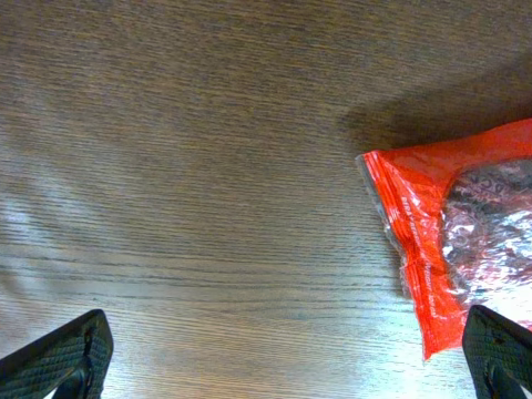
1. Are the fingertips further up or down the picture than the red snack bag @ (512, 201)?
down
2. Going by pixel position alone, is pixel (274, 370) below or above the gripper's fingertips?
below
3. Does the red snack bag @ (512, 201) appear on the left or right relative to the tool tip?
right
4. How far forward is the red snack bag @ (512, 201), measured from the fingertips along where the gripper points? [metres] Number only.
0.044
